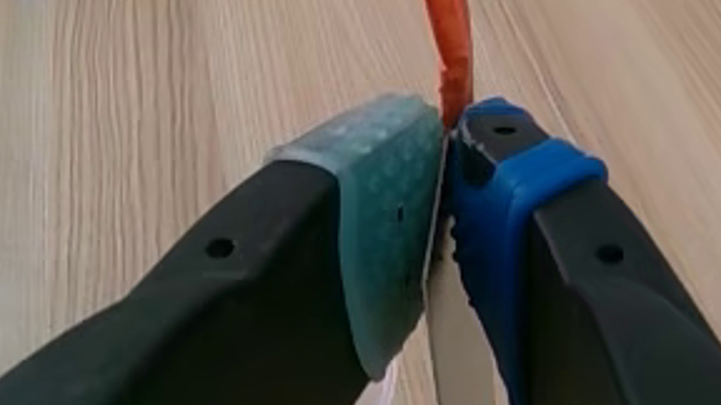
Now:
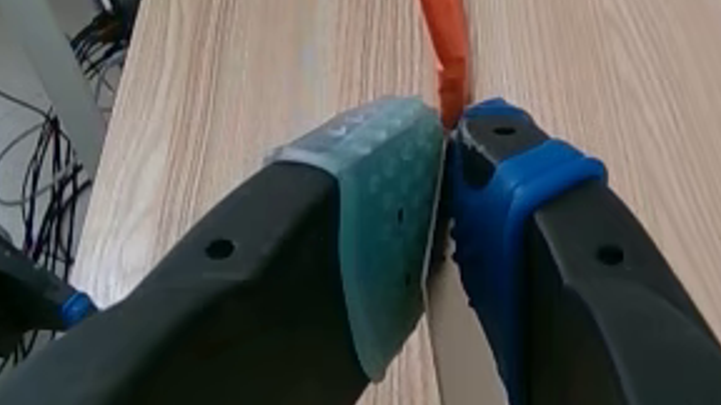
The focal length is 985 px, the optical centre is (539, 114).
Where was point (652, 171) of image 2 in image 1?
[345, 32]
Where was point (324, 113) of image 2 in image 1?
[45, 10]
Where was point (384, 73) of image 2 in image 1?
out of view
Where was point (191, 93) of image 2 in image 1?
out of view
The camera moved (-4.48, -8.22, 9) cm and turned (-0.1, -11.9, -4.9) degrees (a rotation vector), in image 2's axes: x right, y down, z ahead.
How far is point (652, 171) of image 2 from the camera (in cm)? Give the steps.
Same point in image 1: (345, 32)
Lens distortion: small
Without the rotation = (345, 32) rotated by (0.1, 11.9, 4.9) degrees = (559, 24)
Disparity in y = 24 − 171 = -147 px
Pixels from centre = 24 − 114 = -90 px
Depth = (focal length × move down − pixels from centre × move ahead) ÷ disparity = (985 × (-8.22) − (-90) × 9) ÷ (-147) = (-8096.7 − (-810)) ÷ (-147) = -7286.7 ÷ (-147) = 49.6 cm
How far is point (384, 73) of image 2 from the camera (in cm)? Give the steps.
Same point in image 1: out of view, so can't triangulate
Depth by eye ≈ 55.2 cm
